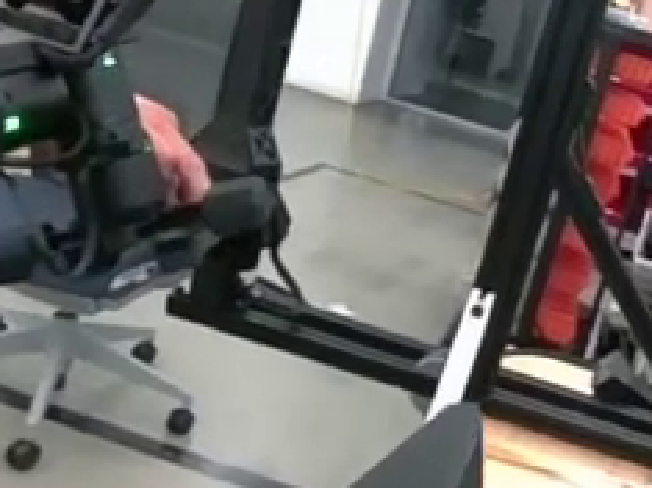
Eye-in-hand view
<question>nearer the camera? the spot at pixel (x=231, y=223) or the spot at pixel (x=375, y=15)
Tell me briefly.</question>
<answer>The spot at pixel (x=231, y=223) is nearer the lens.</answer>
<question>Give me the depth of the spot at pixel (x=384, y=65). I need it in feet. Tell me briefly.</question>
<answer>The camera is 18.3 ft from the spot at pixel (x=384, y=65).</answer>
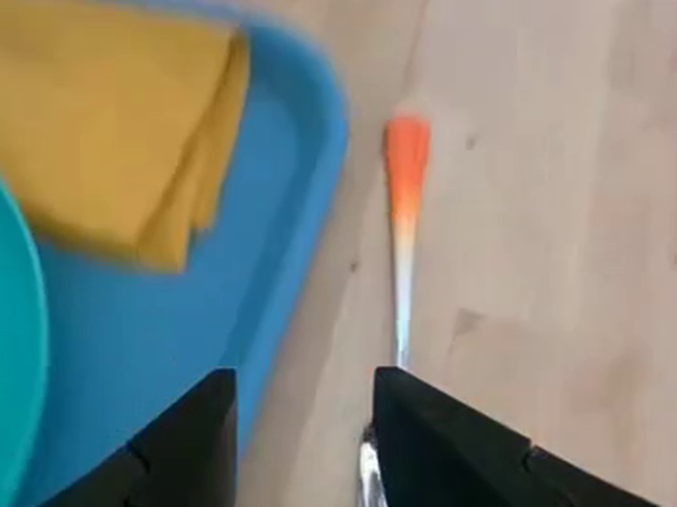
<question>nearer the camera? the spot at pixel (x=269, y=365) or the spot at pixel (x=566, y=292)
Tell me briefly.</question>
<answer>The spot at pixel (x=269, y=365) is nearer the lens.</answer>
<question>Give me the depth of the spot at pixel (x=452, y=74). I need it in feet. Tell me briefly.</question>
<answer>The camera is 1.0 ft from the spot at pixel (x=452, y=74).</answer>
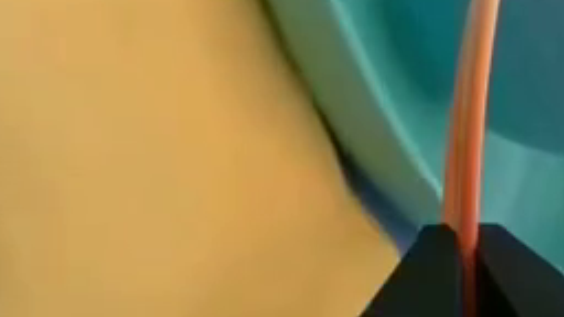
<question>nearer the camera? the spot at pixel (x=388, y=14) or the spot at pixel (x=89, y=179)
Tell me briefly.</question>
<answer>The spot at pixel (x=89, y=179) is nearer the lens.</answer>
<question>Give me the depth of the spot at pixel (x=276, y=302). I need it in feet. Tell me briefly.</question>
<answer>The camera is 0.5 ft from the spot at pixel (x=276, y=302).</answer>
